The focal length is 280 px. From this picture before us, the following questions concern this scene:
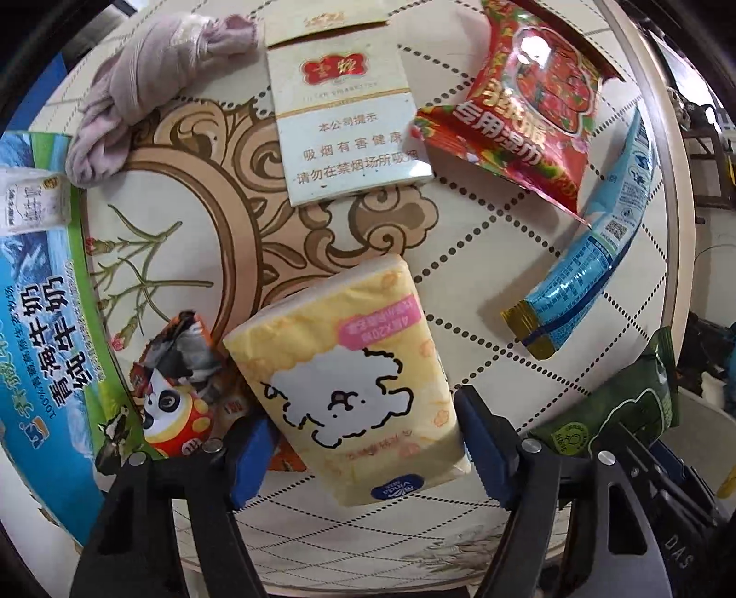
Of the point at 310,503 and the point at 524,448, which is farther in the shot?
the point at 310,503

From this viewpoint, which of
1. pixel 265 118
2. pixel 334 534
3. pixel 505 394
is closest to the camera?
pixel 265 118

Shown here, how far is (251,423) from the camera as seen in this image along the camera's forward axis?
8.0 cm

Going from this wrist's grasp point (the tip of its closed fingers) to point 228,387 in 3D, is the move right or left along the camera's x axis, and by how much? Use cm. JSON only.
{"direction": "left", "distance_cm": 4.8}

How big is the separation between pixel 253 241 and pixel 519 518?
0.096 m

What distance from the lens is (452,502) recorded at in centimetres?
9.9

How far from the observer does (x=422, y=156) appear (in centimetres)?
6.4

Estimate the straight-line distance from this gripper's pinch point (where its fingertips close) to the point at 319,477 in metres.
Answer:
0.054

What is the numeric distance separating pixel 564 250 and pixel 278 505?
5.96 inches

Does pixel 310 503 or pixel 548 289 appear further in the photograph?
pixel 310 503

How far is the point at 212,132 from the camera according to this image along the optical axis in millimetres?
62

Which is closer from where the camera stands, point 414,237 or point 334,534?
point 414,237

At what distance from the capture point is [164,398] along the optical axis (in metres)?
0.085

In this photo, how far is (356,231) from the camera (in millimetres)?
71

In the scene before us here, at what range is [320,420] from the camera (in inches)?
3.04

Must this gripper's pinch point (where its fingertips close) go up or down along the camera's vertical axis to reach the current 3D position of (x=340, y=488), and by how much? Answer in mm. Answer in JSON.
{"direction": "down", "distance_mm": 27}

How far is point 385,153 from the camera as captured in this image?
6.4cm

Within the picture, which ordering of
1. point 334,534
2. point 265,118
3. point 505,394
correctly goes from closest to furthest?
point 265,118
point 505,394
point 334,534

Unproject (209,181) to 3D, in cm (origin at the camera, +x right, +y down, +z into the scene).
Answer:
(-4.7, -3.8, 6.6)

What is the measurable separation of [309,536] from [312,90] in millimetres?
181

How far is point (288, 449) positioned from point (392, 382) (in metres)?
0.050

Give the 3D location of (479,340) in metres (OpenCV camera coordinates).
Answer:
(0.032, 0.009, 0.078)

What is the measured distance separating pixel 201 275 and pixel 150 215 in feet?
0.101

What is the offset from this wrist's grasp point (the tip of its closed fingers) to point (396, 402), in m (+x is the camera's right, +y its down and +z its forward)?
(0.008, -0.010, -0.055)

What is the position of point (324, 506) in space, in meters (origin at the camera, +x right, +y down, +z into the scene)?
(-0.020, 0.085, 0.101)

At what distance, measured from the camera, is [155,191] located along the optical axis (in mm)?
66
